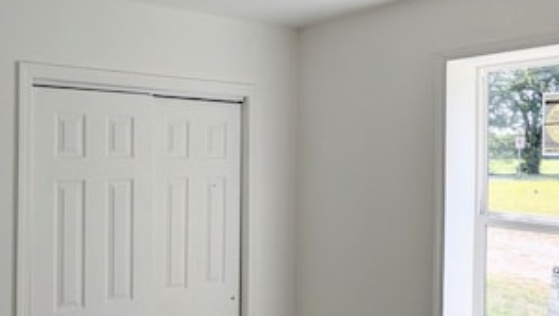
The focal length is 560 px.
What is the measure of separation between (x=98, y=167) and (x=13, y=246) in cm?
52

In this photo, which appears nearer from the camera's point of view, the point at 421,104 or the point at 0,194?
the point at 0,194

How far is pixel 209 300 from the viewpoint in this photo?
10.1ft

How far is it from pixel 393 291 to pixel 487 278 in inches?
17.2

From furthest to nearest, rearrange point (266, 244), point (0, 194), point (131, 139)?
point (266, 244)
point (131, 139)
point (0, 194)

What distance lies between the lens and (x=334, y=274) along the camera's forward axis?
10.4 feet

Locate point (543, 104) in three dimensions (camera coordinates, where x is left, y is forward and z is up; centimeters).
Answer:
(-114, 254, 23)

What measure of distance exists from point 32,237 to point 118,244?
1.40 ft

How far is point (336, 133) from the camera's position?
3146mm

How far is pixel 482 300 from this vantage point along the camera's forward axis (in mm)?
2774

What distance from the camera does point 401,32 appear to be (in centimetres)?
281

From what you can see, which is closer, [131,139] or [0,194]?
[0,194]

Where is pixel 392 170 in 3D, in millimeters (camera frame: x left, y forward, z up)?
(-553, 2862, -63)

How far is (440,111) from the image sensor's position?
8.67 feet

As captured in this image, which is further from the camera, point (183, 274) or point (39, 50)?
point (183, 274)

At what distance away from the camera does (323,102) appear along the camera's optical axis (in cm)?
322

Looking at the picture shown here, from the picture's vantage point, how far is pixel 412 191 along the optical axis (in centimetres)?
277

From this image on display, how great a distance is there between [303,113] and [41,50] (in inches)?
60.7

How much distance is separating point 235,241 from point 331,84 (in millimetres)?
1044

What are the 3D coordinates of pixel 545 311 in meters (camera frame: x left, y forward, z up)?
(-1.15, 2.57, -0.66)

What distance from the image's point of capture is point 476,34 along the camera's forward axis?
99.1 inches

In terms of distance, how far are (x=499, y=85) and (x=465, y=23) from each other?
37 centimetres

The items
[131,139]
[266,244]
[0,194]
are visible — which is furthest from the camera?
[266,244]
